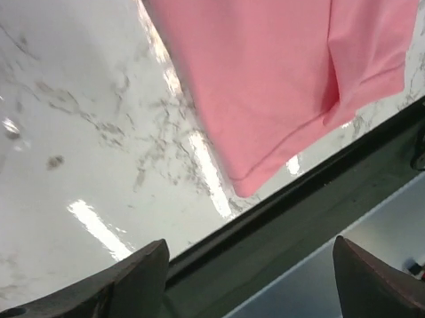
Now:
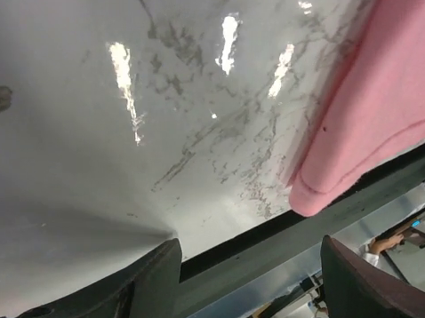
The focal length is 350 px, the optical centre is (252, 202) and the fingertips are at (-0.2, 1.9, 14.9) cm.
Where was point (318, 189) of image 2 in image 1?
[235, 177]
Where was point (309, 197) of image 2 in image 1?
[237, 185]
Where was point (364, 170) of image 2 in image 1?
[278, 161]
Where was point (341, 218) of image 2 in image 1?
[332, 211]
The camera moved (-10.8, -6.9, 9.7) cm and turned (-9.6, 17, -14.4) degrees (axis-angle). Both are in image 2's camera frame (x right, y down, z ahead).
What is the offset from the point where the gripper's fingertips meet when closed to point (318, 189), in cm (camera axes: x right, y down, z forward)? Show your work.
Match in image 1: (235, 177)
Lens distortion: small
Corrected for the turn = (235, 177) rotated by (9.6, -17, 14.4) degrees = (140, 96)
Disparity in x = 140 - 318 = -178 px
Pixels from centre = 140 - 252 = -112 px
Depth = (focal length · move right - pixels from centre · move ahead) / disparity = (350 · (-10.8) - (-112) · 9.7) / (-178) = (-3780 - (-1086.4)) / (-178) = -2693.6 / (-178) = 15.1 cm
Right of the camera = (x - centre x) · depth / focal length = (318 - 252) · 15.1 / 350 = 2.8 cm
Down from the camera = (y - centre y) · depth / focal length = (189 - 202) · 15.1 / 350 = -0.6 cm
Offset = (right, down, depth) - fingertips = (2.8, -0.6, 15.1) - (-0.2, 1.9, 14.9) = (3.0, -2.5, 0.2) cm
Would closing now pinch that exact spot? no
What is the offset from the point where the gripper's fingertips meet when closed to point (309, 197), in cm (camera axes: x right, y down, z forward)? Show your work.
Match in image 1: (237, 185)
Lens distortion: small
Corrected for the turn = (237, 185) rotated by (9.6, -17, 14.4) degrees = (141, 105)
Disparity in x = 141 - 309 = -168 px
Pixels from centre = 141 - 252 = -111 px
Depth = (focal length · move right - pixels from centre · move ahead) / disparity = (350 · (-10.8) - (-111) · 9.7) / (-168) = (-3780 - (-1076.7)) / (-168) = -2703.3 / (-168) = 16.1 cm
Right of the camera = (x - centre x) · depth / focal length = (309 - 252) · 16.1 / 350 = 2.6 cm
Down from the camera = (y - centre y) · depth / focal length = (197 - 202) · 16.1 / 350 = -0.2 cm
Offset = (right, down, depth) - fingertips = (2.6, -0.2, 16.1) - (-0.2, 1.9, 14.9) = (2.8, -2.1, 1.2) cm
Would closing now pinch that exact spot? no
